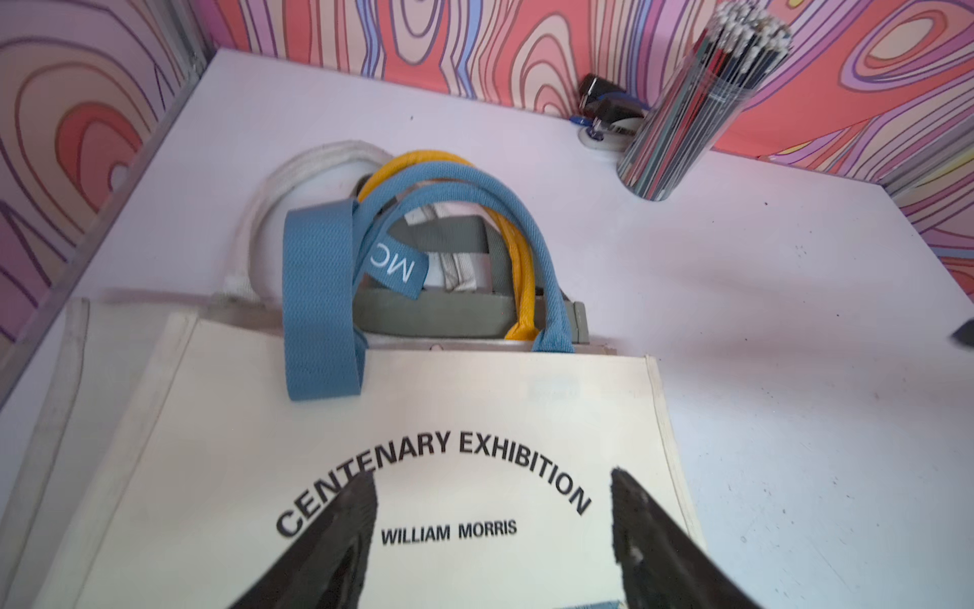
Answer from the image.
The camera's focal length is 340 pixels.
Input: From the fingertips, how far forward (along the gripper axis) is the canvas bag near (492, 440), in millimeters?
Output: 102 millimeters
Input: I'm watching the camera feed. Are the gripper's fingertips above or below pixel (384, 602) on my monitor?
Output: above
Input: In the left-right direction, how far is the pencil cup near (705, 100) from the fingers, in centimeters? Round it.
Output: right by 23 centimeters
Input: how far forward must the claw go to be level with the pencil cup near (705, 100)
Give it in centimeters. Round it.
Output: 35 centimeters
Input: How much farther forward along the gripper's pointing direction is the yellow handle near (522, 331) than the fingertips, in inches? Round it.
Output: 7 inches
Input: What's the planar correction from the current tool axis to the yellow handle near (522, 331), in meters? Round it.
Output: right by 0.03 meters; down by 0.06 meters
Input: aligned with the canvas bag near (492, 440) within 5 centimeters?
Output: no
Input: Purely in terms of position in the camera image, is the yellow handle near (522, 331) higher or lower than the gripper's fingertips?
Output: higher
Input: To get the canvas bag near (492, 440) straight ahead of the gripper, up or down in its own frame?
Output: down
